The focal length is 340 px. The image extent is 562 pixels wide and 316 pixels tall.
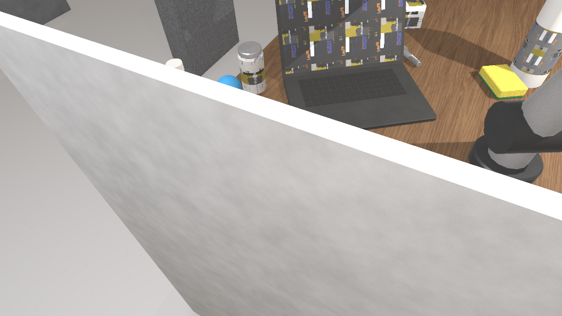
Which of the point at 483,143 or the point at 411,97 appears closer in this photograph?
the point at 483,143

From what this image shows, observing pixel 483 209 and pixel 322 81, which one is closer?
pixel 483 209

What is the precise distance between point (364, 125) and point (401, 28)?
0.323 metres

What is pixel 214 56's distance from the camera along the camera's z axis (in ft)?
7.593

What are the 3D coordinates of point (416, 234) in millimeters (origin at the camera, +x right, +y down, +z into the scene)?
(106, 60, 267)

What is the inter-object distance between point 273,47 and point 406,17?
429 millimetres

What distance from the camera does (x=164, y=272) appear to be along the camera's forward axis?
3.244 ft

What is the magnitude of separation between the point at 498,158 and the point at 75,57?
2.413 feet

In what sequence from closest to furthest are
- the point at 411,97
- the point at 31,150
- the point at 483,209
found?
the point at 483,209 < the point at 411,97 < the point at 31,150

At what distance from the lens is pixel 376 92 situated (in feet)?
2.903

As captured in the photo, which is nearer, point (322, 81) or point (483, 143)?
point (483, 143)

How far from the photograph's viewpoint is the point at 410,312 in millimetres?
372

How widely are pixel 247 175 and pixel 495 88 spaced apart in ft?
2.647

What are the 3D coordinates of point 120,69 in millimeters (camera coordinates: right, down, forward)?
(-146, -81, 311)

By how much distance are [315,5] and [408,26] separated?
39.0 cm

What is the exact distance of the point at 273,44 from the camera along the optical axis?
3.529 ft

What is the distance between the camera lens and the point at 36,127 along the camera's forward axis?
2007mm

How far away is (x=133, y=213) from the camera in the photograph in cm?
67.0

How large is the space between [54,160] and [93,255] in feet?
2.246

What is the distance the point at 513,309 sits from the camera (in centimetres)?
27.5

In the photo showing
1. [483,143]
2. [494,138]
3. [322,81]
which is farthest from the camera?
[322,81]

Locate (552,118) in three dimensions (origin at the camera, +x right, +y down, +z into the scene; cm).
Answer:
(44.1, -6.4, 55.4)

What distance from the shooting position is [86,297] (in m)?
1.350
